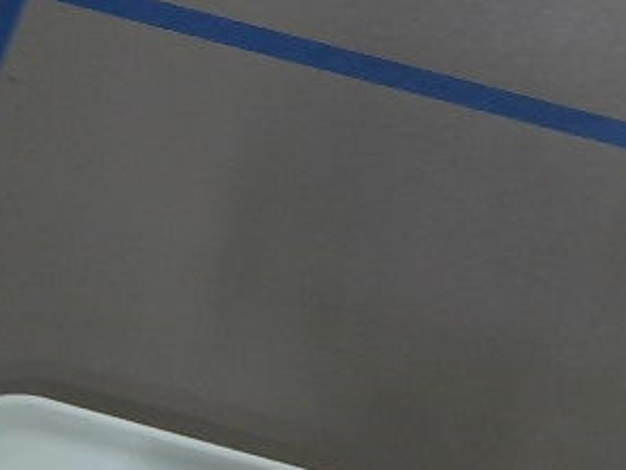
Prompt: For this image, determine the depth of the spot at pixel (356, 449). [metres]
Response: The camera is 0.349 metres from the spot at pixel (356, 449).

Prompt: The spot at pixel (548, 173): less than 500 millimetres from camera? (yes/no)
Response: Yes.

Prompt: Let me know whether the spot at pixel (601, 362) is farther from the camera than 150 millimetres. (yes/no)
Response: Yes.

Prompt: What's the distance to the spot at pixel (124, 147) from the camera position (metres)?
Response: It's about 0.376 metres away.

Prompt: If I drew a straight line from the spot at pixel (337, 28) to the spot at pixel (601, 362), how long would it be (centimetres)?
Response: It comes to 15.9 centimetres.

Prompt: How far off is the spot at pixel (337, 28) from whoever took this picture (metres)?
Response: I'd estimate 0.376 metres.

